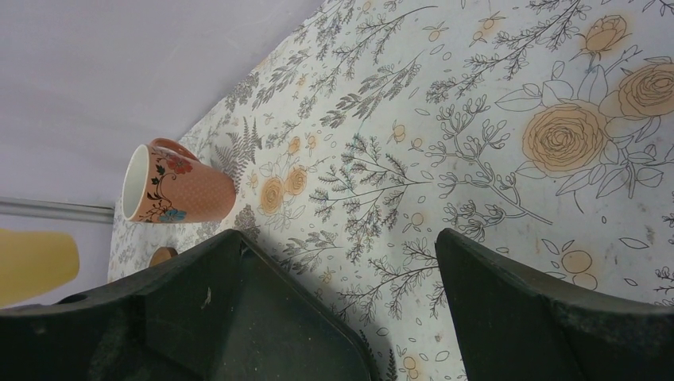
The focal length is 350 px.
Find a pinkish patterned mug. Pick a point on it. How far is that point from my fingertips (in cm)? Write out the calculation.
Where the fingertips would meet: at (338, 236), depth: about 14.9 cm
Pinkish patterned mug: at (176, 190), depth: about 35.7 cm
Forward = object depth - fingertip depth = 35.7 - 14.9 = 20.8 cm
Right of the fingertips: about -17.0 cm
Down from the fingertips: about -2.2 cm
Distance = sqrt(forward^2 + right^2 + down^2) = sqrt(20.8^2 + (-17.0)^2 + (-2.2)^2) = 27.0 cm
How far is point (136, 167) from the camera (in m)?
0.385
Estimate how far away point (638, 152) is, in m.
0.159
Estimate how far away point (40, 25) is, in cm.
34.7
